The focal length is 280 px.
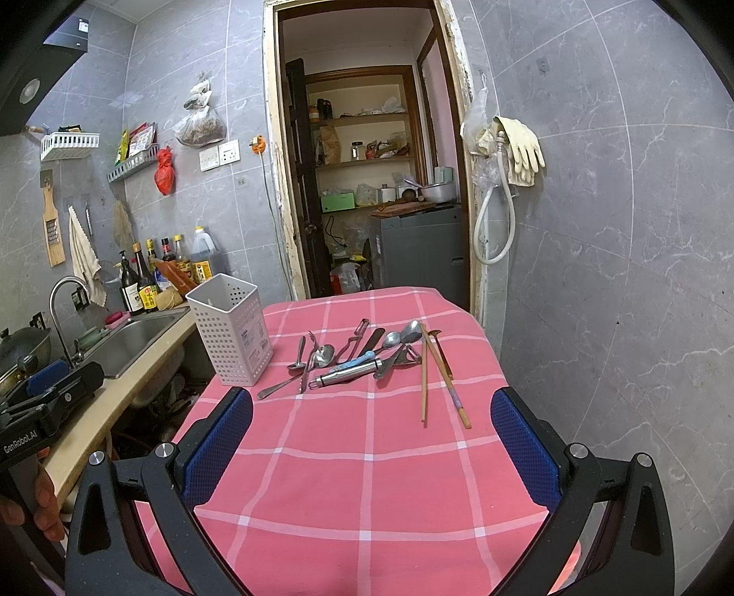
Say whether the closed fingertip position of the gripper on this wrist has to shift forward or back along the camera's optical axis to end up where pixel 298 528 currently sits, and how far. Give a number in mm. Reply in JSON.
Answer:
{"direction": "forward", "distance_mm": 67}

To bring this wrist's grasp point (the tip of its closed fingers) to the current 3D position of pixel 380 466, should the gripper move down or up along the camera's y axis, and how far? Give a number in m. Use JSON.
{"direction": "down", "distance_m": 0.127}

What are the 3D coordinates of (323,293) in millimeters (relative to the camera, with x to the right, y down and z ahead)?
(-301, -108, 1877)

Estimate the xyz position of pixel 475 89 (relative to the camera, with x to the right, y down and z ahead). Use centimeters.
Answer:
(40.1, -82.7, 76.0)

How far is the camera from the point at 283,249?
1.003 metres

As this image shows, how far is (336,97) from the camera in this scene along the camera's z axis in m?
1.841

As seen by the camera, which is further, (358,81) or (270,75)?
(358,81)

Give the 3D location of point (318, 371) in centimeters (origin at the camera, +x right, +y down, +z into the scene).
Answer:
(-8.3, 10.1, 45.6)

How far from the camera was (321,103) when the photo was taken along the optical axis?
179.2 cm

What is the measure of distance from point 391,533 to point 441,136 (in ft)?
6.633

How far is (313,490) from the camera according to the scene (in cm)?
23.8

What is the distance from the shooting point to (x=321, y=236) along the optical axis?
1815 mm

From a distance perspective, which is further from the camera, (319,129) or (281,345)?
(319,129)

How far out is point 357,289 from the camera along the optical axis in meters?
1.992

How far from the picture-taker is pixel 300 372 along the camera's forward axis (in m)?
0.455

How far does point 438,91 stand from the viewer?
1.390 metres

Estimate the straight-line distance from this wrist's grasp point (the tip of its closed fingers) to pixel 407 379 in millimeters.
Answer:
276

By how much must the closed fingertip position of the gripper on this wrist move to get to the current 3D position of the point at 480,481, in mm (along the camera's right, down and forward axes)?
(109, 133, 96)

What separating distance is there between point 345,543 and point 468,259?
3.630 ft

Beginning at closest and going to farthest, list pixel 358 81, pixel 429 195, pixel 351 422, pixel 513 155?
pixel 351 422 < pixel 513 155 < pixel 429 195 < pixel 358 81

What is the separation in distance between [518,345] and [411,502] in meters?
0.982

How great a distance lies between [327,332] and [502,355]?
93.7 centimetres

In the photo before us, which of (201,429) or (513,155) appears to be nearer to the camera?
(201,429)

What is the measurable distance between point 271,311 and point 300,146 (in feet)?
4.424

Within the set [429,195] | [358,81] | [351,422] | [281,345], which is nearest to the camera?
[351,422]

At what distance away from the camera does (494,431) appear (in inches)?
11.02

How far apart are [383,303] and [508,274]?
26.83 inches
